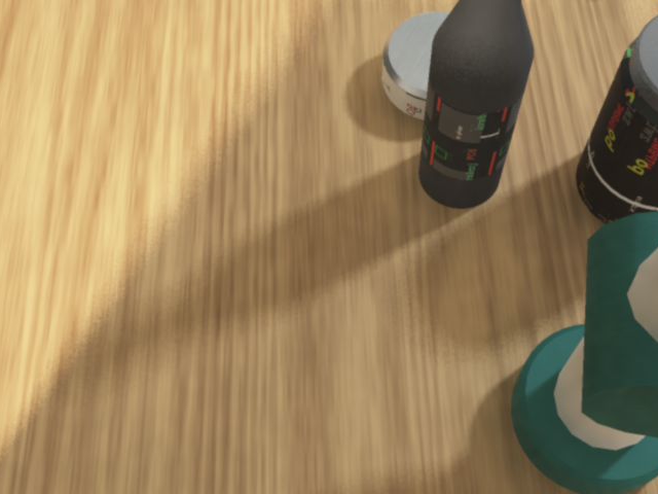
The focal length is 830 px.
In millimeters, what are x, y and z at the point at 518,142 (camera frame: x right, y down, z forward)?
(143, -78, 621)

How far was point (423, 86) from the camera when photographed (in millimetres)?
605

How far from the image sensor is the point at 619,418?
389 millimetres

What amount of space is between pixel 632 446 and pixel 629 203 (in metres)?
0.160

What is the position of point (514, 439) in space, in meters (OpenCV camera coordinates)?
(0.117, 0.121, 0.521)

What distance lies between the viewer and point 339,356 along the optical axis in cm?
55.1

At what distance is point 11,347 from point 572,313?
1.248 ft

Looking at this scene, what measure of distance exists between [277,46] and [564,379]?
35.8cm

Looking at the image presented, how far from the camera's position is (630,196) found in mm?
539

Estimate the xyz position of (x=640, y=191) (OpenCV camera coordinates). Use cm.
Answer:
(20.0, -3.5, 53.1)

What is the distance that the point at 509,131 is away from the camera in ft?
1.732

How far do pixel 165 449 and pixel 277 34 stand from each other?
0.344 meters

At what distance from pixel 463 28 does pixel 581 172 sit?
17.7 cm

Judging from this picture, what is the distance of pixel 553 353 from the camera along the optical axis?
50.9cm

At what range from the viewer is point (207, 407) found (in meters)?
0.539

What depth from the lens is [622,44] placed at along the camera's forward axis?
65.9 cm

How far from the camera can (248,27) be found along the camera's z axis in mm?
683
